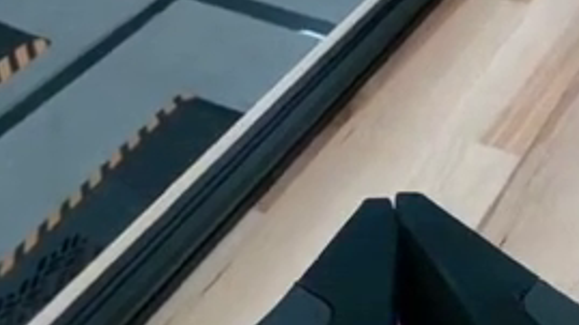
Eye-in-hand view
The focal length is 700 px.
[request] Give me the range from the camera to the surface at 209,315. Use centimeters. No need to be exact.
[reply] 29 cm
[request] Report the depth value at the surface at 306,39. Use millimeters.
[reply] 1882 mm
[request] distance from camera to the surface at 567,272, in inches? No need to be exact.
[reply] 11 in
